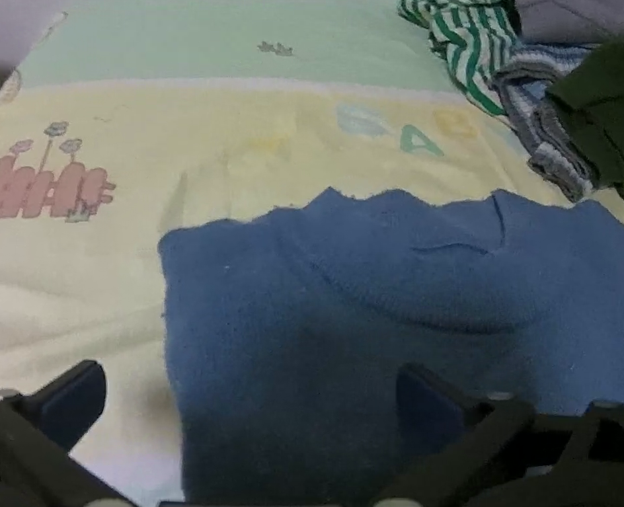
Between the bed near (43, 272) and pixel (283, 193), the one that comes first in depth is the bed near (43, 272).
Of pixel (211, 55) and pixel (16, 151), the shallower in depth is pixel (16, 151).
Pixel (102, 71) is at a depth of 378 millimeters.
